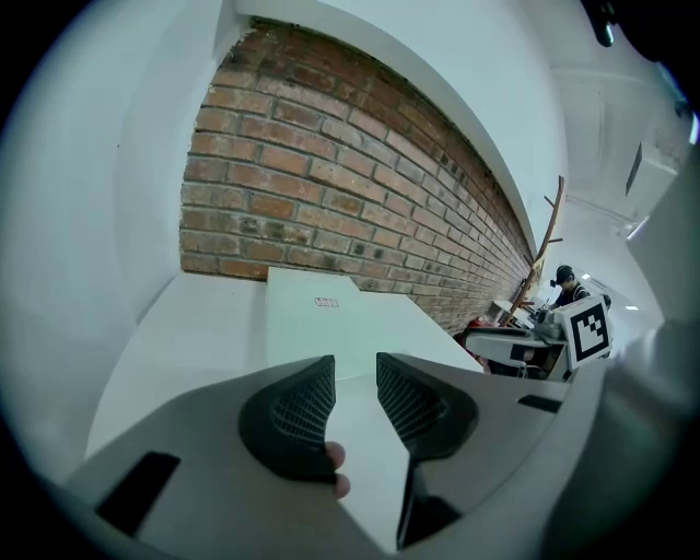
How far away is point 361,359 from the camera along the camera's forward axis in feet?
0.792

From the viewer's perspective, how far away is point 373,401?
246 mm

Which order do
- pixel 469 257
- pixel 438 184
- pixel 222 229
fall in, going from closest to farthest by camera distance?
1. pixel 222 229
2. pixel 438 184
3. pixel 469 257

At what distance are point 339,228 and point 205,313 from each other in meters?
0.385

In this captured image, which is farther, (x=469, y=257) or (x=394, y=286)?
(x=469, y=257)

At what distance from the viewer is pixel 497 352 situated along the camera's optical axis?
0.140 meters

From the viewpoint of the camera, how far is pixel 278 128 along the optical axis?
0.285 m

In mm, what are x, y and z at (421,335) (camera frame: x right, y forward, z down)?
(212, 462, 178)

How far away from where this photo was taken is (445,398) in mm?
48

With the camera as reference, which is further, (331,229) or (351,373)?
(331,229)

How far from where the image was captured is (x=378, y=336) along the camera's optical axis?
30.6cm

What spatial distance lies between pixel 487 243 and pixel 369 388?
3.444ft

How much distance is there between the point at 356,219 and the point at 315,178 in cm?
15.8

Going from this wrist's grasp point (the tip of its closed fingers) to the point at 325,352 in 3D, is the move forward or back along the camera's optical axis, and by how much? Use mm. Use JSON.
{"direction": "forward", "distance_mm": 120}

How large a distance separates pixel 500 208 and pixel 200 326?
1362 millimetres

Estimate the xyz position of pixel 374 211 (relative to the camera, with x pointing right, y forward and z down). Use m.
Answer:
(0.070, 0.477, -0.194)

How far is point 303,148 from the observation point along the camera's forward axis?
0.328 metres

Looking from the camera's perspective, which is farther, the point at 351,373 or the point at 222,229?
the point at 222,229

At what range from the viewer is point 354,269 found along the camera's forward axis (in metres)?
0.542

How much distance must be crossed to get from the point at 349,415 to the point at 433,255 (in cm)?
65.3

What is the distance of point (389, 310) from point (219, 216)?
1.830 feet

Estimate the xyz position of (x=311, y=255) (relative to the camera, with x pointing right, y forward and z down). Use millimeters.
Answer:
(-113, 461, -59)

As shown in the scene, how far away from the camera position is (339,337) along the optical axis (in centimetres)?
26.8

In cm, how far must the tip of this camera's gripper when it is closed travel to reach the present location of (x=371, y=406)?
21.2

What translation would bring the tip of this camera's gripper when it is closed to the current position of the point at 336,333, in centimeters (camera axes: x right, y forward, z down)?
(-3.3, 16.4, 4.4)

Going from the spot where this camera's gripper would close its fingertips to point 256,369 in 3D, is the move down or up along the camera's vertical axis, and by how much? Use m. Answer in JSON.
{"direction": "down", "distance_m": 0.092}

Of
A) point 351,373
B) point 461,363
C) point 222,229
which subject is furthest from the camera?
point 461,363
